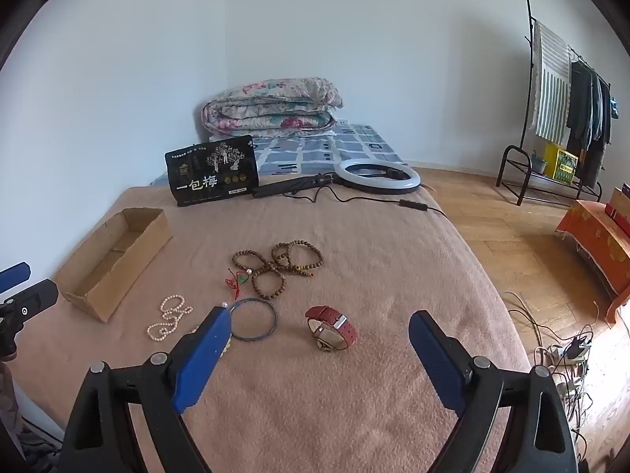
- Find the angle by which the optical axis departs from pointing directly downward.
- 55 deg.
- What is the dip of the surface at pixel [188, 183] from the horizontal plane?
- 78 deg.
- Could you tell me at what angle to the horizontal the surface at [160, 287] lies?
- 0 deg.
